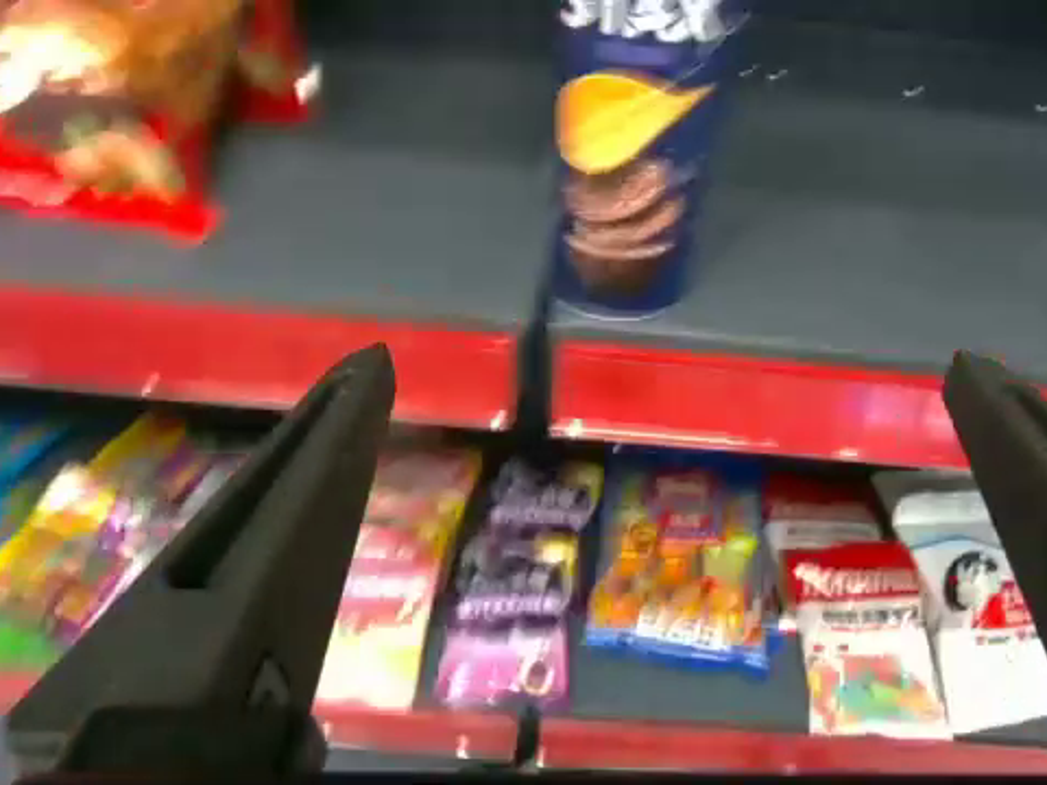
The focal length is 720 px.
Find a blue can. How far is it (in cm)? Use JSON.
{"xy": [648, 46], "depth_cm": 23.3}
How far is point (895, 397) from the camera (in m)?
0.30
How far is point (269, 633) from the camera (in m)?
0.08
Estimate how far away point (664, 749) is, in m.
0.59
